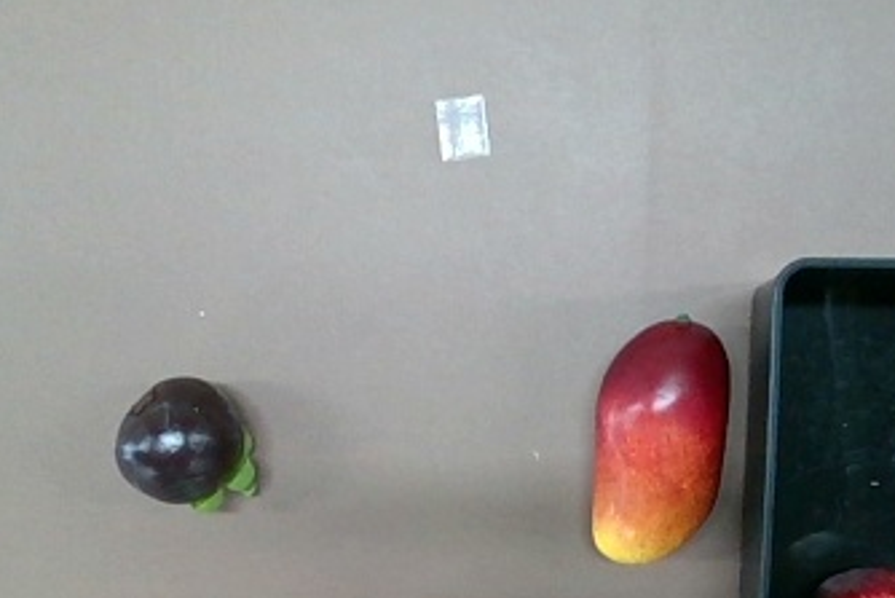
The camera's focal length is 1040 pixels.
1. On the horizontal interval spanning the centers of the oval fruit @ (660, 441) and the purple fruit @ (178, 441), which end, right or left, is the oval fruit @ (660, 441) at?
Right.
2. To shift a digital zoom from framing the oval fruit @ (660, 441) to framing the purple fruit @ (178, 441), which horizontal direction must the view pan in the image, left or right?
Left.
